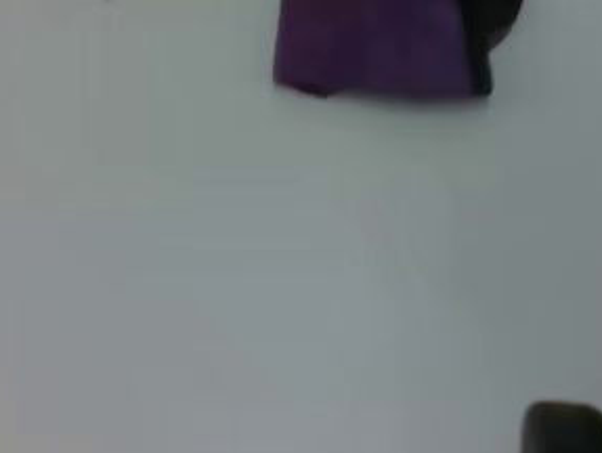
Q1. I want to know how far the spot at pixel (227,311) is from the camera. Answer in a sentence.
A1. The spot at pixel (227,311) has a depth from the camera of 20.4 in.

Q2. How much distance separates the camera from the rag @ (378,9)? Answer in a sentence.
A2. The camera sees the rag @ (378,9) at a depth of 21.9 in.

Q3. Range to the spot at pixel (116,28)? Answer in a sentence.
A3. The spot at pixel (116,28) is at a depth of 22.9 in.

Q4. So how far away from us is the spot at pixel (84,19) in this picture? Answer in a sentence.
A4. The spot at pixel (84,19) appears at a camera distance of 23.0 in.

Q5. Could you estimate how far the spot at pixel (292,128) is from the camera? Answer in a sentence.
A5. The spot at pixel (292,128) appears at a camera distance of 21.9 in.

Q6. Could you estimate how far the spot at pixel (198,160) is from the camera? Answer in a sentence.
A6. Measured from the camera, the spot at pixel (198,160) is 21.7 in away.

Q7. Depth of the spot at pixel (210,279) from the viewer? Answer in a sentence.
A7. Along the camera's viewing axis, the spot at pixel (210,279) is 20.7 in out.

